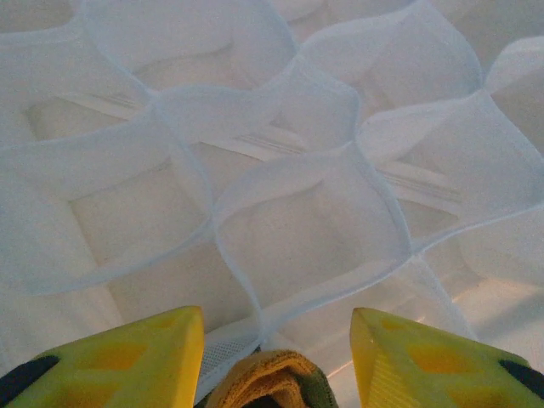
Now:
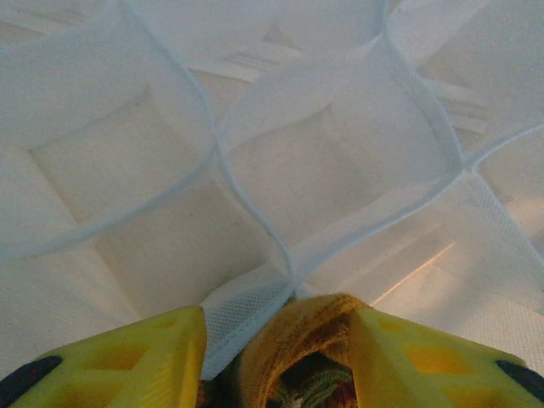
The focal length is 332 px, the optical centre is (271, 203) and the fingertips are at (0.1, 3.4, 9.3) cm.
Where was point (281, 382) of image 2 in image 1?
out of view
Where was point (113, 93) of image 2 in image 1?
[142, 161]
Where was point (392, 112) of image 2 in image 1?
[364, 199]
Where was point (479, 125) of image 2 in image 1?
[456, 208]
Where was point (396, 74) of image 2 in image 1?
[364, 172]
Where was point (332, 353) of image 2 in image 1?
[280, 398]
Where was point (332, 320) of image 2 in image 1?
[278, 370]
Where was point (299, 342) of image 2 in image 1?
[247, 386]
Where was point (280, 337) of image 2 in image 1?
[233, 380]
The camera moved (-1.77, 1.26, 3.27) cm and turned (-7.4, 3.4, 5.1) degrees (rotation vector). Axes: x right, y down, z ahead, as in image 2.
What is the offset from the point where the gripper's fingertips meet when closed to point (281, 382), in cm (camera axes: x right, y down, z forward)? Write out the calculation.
Match in image 1: out of view, so can't triangulate
Estimated depth ≈ 10.0 cm
Right of the camera = (x − centre x) × depth ÷ focal length = (281 − 271) × 10.0 ÷ 332 = 0.3 cm
Down from the camera = (y − centre y) × depth ÷ focal length = (382 − 203) × 10.0 ÷ 332 = 5.4 cm
From the fingertips = (right, down, depth) − fingertips = (0.3, 5.4, 10.0) − (0.1, 3.4, 9.3) = (0.2, 2.0, 0.7) cm
Is that point where the fingertips would close? no
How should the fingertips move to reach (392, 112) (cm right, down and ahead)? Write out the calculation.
Match in image 1: (364, 199)
Lens distortion: small
Without the rotation = (364, 199) rotated by (7.4, -3.4, -5.1) degrees = (341, 149)
Shift in x = 341 − 392 = -51 px
Pixels from centre = 341 − 271 = 70 px
Depth = (focal length × move right − pixels from centre × move ahead) ÷ shift = (332 × (-1.77) − 70 × 3.27) ÷ (-51) = (-587.64 − 228.9) ÷ (-51) = -816.54 ÷ (-51) = 16.0 cm
Right of the camera = (x − centre x) × depth ÷ focal length = (392 − 271) × 16.0 ÷ 332 = 5.8 cm
Down from the camera = (y − centre y) × depth ÷ focal length = (112 − 203) × 16.0 ÷ 332 = -4.4 cm
From the fingertips = (right, down, depth) − fingertips = (5.8, -4.4, 16.0) − (0.1, 3.4, 9.3) = (5.7, -7.8, 6.7) cm
Is that point where the fingertips would close? no
